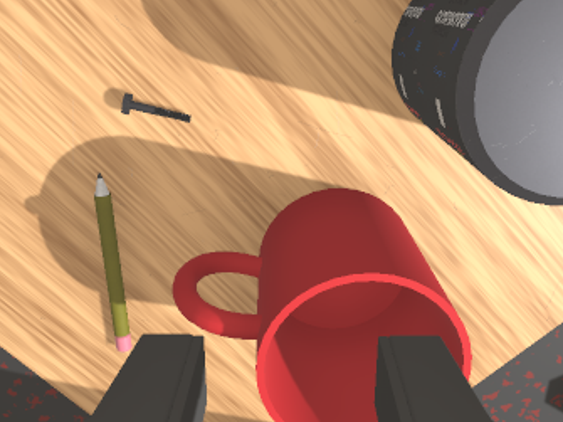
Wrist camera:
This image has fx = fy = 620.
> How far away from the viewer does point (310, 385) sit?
~27.0 cm
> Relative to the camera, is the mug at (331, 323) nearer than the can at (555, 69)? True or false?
false
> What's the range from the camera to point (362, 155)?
~29.8 cm
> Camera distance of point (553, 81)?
~17.9 cm
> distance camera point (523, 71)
~17.7 cm
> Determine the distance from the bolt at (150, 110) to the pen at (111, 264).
~8.0 cm
